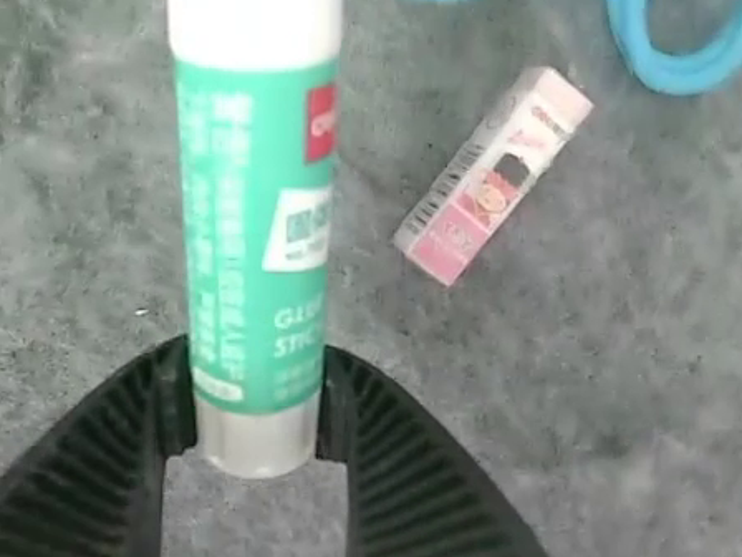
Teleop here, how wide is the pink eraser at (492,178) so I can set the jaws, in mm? I'd put it at 21mm.
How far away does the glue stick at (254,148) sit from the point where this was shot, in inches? Maybe 3.6in.
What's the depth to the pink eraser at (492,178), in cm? Around 18.8cm.
